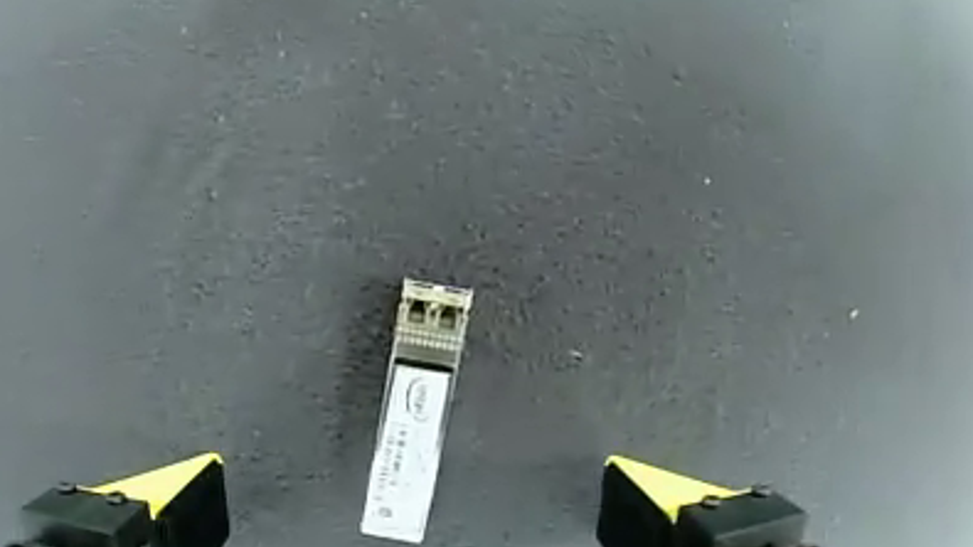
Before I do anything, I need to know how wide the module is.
Around 0.014 m, I'd say.
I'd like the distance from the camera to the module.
I'd estimate 0.106 m.
